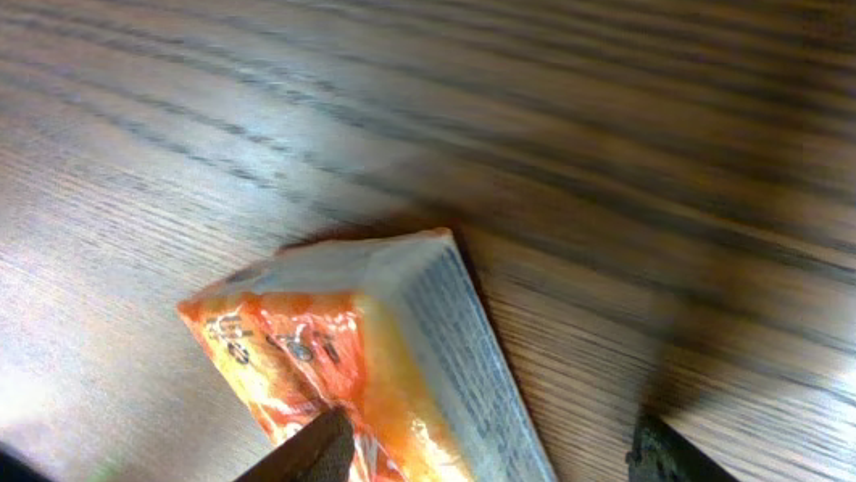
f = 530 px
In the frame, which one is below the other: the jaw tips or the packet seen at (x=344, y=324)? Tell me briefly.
The jaw tips appear below the packet seen at (x=344, y=324) in the frame.

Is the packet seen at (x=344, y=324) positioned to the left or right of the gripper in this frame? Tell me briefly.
Left.

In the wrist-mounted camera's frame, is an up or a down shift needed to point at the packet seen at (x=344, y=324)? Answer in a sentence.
Nudge it up.

